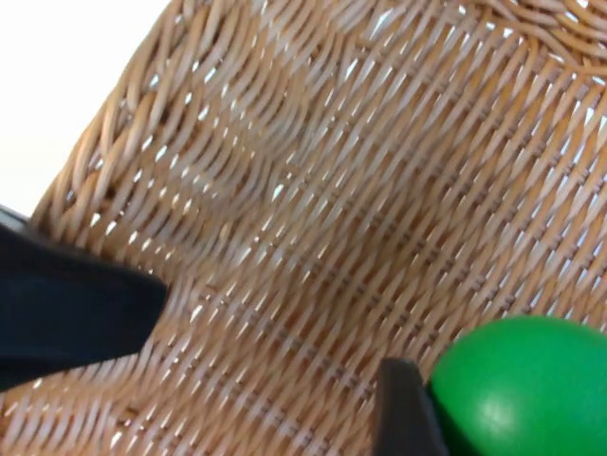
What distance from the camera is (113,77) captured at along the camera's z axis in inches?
11.65

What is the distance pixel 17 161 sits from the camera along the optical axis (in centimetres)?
28.8

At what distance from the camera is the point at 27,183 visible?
0.932 ft

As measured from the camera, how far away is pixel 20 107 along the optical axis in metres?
0.298

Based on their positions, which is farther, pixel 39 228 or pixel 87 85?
pixel 87 85

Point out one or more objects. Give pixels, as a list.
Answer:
- green ball [516, 389]

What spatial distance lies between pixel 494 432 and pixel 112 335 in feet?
0.354

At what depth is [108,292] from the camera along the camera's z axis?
0.158m

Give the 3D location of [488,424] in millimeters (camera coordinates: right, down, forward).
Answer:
(34, 33, 106)

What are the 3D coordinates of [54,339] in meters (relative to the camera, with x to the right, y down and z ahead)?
(-0.064, 0.024, 0.149)

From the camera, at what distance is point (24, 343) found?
0.468 ft

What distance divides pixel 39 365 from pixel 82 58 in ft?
0.670

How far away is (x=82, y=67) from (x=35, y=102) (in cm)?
3.0

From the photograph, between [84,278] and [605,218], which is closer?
[84,278]

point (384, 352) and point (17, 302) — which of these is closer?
point (17, 302)

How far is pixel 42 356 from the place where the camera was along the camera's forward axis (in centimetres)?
14.9

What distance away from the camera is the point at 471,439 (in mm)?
107

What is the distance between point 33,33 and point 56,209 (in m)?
0.205
